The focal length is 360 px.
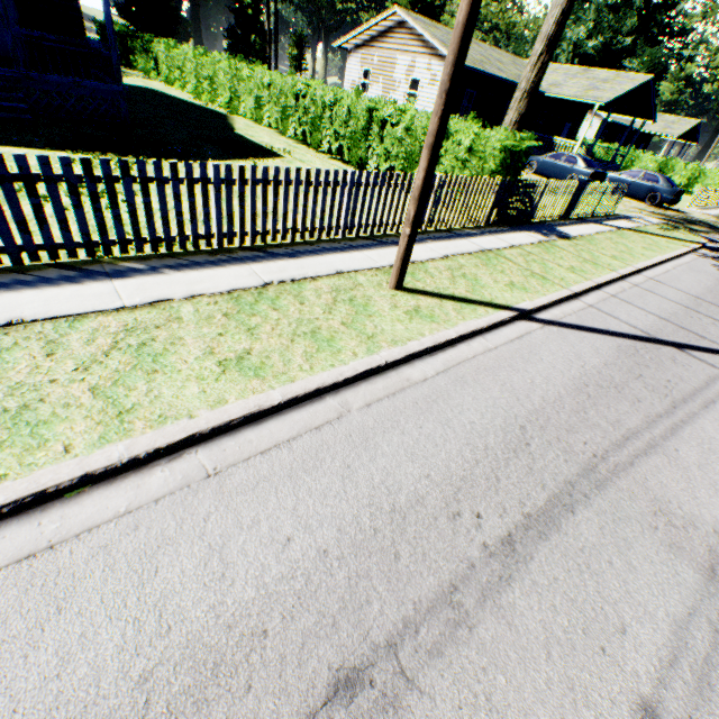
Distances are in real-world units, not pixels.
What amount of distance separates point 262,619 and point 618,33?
83929 millimetres

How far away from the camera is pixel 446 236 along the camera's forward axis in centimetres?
855

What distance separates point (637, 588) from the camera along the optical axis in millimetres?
2676

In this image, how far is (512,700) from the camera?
2025mm

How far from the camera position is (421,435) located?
11.5 feet

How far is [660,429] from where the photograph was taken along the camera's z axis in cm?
427

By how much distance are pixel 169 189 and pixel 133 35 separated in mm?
35280

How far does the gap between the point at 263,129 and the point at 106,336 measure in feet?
57.5

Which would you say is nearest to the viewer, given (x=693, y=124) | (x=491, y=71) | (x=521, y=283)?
(x=521, y=283)

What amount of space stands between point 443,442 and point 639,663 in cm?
191

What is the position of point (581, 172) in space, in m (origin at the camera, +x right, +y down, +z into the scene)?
(12.53, -10.56, 20.30)

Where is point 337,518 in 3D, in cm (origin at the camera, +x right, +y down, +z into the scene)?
(-16, 119, 269)

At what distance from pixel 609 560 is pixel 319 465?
2.40m

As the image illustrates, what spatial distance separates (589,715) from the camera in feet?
6.68

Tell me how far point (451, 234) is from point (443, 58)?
19850 millimetres

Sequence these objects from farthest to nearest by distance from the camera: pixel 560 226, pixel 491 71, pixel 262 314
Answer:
pixel 491 71 → pixel 560 226 → pixel 262 314

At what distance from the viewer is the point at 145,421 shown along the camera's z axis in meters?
2.92

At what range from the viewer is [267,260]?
574cm

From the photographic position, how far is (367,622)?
86.4 inches

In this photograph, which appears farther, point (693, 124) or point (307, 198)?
point (693, 124)

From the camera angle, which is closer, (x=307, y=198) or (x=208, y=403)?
(x=208, y=403)

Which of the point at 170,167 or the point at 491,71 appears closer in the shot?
the point at 170,167

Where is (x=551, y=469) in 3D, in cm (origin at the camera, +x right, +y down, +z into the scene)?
(185, 106, 346)
